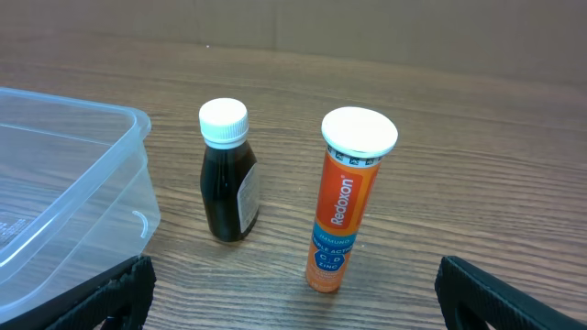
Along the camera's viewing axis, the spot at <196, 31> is 56.6cm out.
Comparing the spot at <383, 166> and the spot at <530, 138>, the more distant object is the spot at <530, 138>.
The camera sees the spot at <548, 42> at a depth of 49.6cm.
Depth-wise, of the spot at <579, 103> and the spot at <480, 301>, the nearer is the spot at <480, 301>.
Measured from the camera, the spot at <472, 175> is 32.2cm away.
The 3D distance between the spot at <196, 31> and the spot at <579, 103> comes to 66.2cm.
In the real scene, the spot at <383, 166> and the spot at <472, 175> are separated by 9.7cm, point to point.
